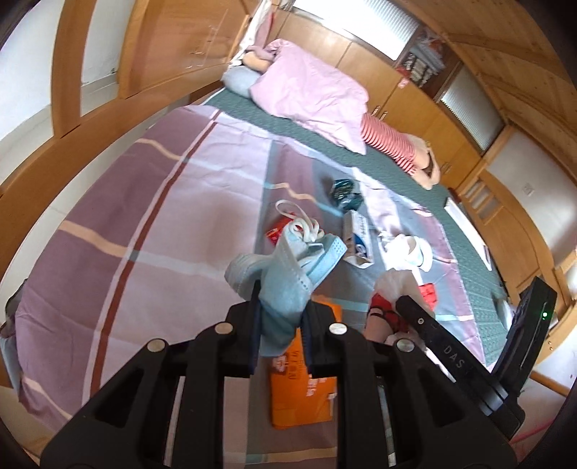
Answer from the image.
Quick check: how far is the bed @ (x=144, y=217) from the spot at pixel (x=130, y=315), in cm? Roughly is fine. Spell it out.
thirteen centimetres
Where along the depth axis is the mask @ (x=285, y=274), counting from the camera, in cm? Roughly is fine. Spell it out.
ten centimetres
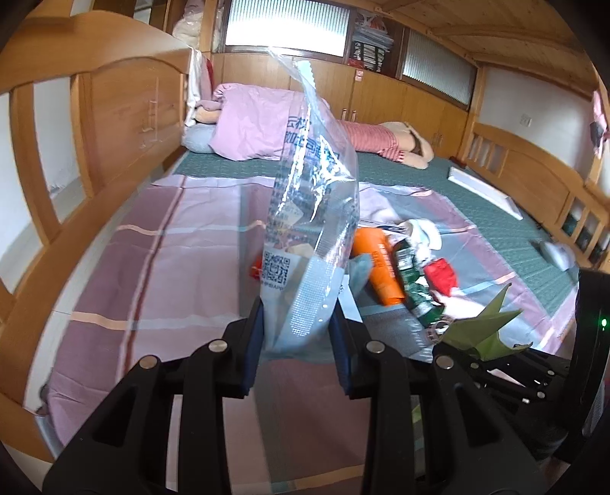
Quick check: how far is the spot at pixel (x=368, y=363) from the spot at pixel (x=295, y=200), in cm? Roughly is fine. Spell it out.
seven centimetres
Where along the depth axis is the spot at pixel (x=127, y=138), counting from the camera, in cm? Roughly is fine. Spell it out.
forty centimetres
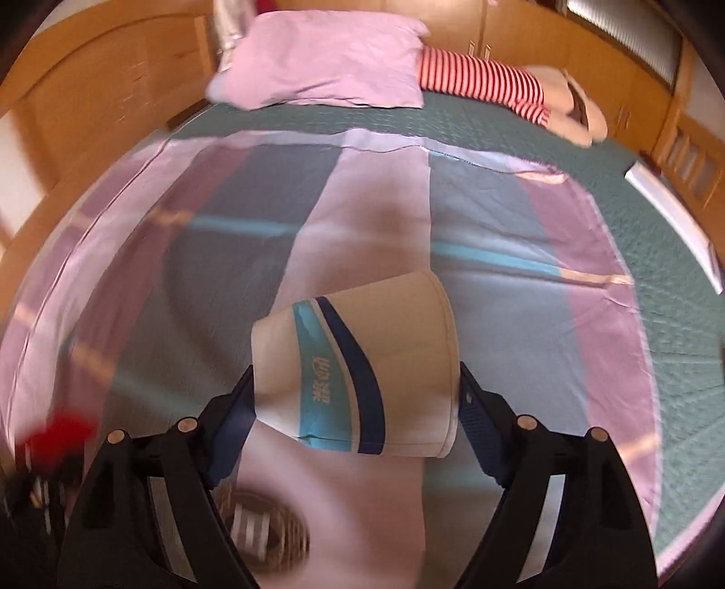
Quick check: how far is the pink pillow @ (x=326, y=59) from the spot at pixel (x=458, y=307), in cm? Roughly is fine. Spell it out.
sixty-three centimetres
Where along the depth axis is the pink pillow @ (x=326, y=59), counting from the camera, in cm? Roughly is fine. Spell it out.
forty-seven centimetres
